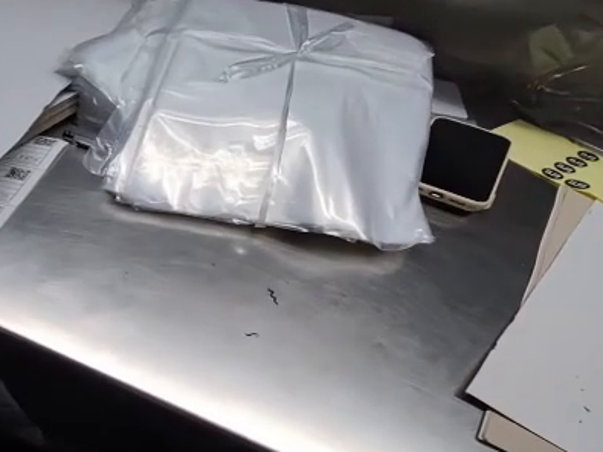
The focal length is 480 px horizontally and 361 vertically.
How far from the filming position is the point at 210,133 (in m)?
0.36

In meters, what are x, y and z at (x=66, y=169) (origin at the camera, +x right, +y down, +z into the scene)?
(-0.166, -0.058, 0.341)

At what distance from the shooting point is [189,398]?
0.714 feet

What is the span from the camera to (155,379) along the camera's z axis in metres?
0.22

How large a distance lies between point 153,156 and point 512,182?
0.32m

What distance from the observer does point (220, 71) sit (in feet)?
1.27

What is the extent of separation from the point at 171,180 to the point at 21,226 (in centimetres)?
10.8

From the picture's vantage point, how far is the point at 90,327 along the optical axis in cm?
23.4

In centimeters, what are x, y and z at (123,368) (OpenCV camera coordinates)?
(-8.5, 9.2, 21.9)

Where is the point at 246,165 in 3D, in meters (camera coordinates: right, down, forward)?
(-0.040, -0.052, 0.355)

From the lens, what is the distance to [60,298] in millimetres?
244

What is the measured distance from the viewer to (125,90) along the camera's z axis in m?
0.38

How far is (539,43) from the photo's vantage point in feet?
2.00

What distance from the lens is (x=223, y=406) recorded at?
0.22m
